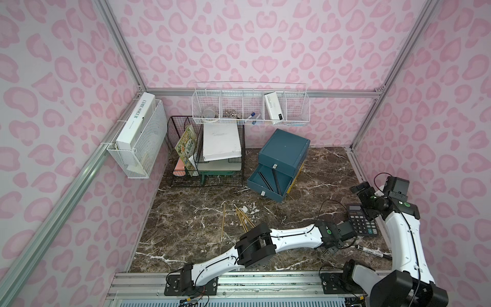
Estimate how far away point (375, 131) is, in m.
1.07
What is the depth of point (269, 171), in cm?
99.6
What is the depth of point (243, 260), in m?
0.57
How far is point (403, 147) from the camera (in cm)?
87.8
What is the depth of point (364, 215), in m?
0.73
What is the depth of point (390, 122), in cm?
95.0
